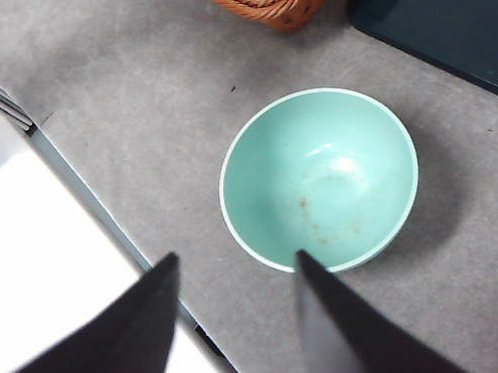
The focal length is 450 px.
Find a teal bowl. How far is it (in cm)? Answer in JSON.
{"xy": [319, 178], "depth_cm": 32.8}
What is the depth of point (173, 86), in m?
0.421
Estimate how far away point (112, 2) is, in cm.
51.0
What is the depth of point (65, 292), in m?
0.373
